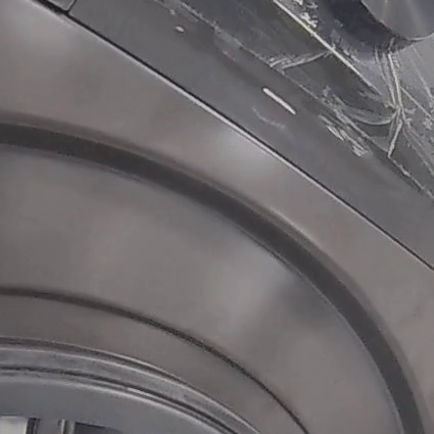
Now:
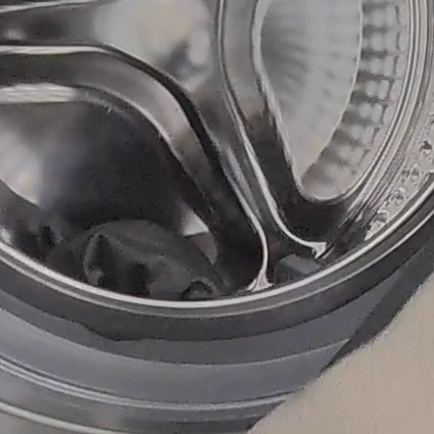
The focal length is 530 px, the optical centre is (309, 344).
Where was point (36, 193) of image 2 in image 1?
out of view
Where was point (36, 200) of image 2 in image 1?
out of view
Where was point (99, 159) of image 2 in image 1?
out of view
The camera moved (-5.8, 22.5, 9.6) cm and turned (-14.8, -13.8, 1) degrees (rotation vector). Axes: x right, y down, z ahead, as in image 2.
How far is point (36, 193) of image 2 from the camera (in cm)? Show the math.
In image 1: out of view, so can't triangulate
Depth ≈ 40.7 cm
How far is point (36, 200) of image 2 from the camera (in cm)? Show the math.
In image 1: out of view, so can't triangulate
Depth ≈ 40.9 cm
